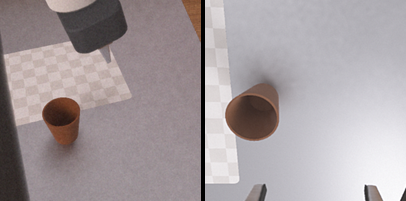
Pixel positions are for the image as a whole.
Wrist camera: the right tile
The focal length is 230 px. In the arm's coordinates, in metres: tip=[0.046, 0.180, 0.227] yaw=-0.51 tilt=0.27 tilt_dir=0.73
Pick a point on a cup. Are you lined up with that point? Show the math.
Cup: at (254, 112)
Spot straight below the gripper: (313, 62)
Error right in the image ≈ -0.101 m
Error up in the image ≈ -0.079 m
Image right, in the arm's axes = (cos(yaw), sin(yaw)) = (cos(-0.51), sin(-0.51)) = (0.873, -0.488)
Image up, in the arm's axes = (-sin(yaw), cos(yaw)) = (0.488, 0.873)
Move = error right * image right + error up * image up = -0.101 * (0.873, -0.488) + (-0.079) * (0.488, 0.873) = (-0.127, -0.020) m
Goal = tip + move = (0.046, 0.180) + (-0.127, -0.020) = (-0.081, 0.160) m
Length of the move = sqrt((-0.127)^2 + (-0.020)^2) = 0.129 m
Lined up (within 0.02 m)? 0.129 >= 0.02, so no
